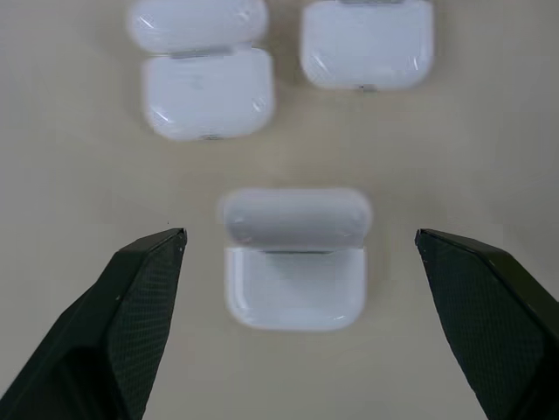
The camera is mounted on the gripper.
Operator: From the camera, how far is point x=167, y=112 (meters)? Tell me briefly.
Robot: Maybe 0.126 meters.
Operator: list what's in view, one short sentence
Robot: Three white rounded cases, two dark gripper fingers and a beige surface.
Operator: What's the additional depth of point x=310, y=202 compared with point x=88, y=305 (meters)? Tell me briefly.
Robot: Around 0.044 meters, I think.
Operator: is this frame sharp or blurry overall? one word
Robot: Blurry
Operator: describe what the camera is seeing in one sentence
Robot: A view down between two dark gripper fingers at a plain beige surface with a few small glossy white cases on it.
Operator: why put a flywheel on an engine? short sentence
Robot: It stores rotational energy to smooth out the uneven power pulses.
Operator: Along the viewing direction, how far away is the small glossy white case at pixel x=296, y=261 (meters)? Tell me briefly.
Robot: 0.116 meters.
